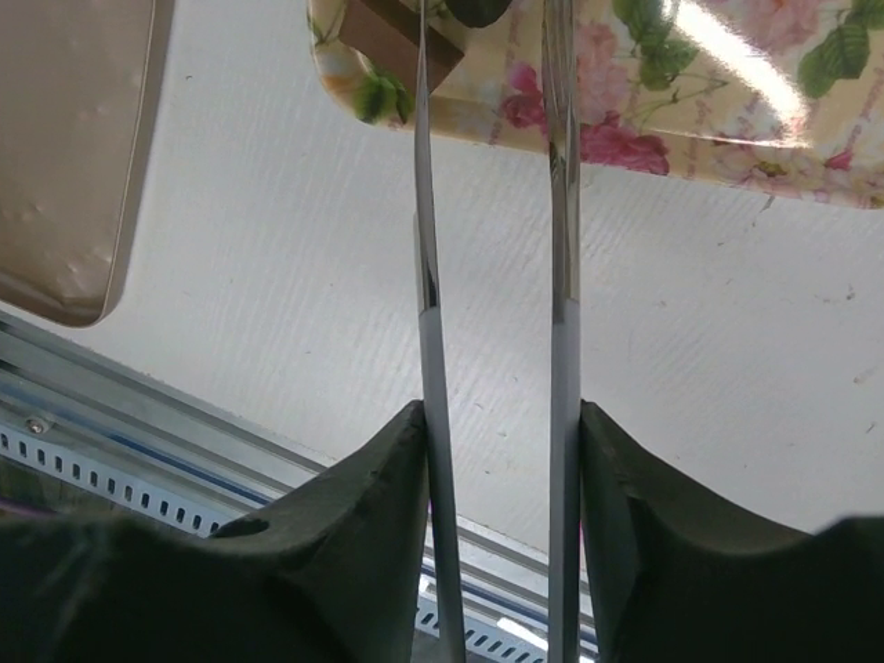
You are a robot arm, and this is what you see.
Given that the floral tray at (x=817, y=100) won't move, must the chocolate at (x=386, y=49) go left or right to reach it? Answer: right
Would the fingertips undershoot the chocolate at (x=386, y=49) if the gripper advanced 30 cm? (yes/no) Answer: no
